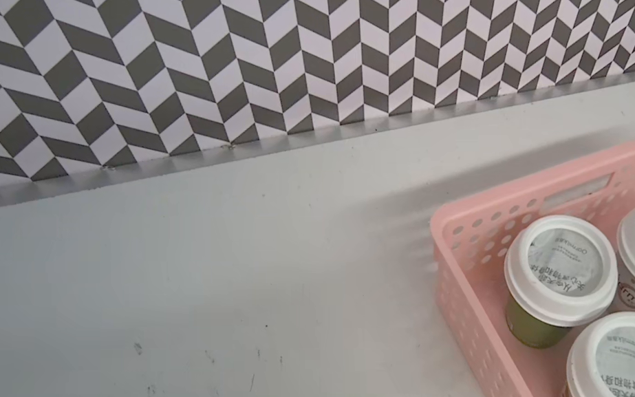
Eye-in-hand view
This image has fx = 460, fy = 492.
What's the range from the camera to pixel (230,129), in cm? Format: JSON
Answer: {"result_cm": 47}
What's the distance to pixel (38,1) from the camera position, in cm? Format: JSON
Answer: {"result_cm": 37}
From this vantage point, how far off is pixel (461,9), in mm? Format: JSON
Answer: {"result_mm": 420}
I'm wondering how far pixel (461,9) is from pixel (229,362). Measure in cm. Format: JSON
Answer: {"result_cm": 34}
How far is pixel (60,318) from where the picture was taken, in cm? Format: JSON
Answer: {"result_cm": 37}
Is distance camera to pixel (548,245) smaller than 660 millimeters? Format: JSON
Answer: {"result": true}
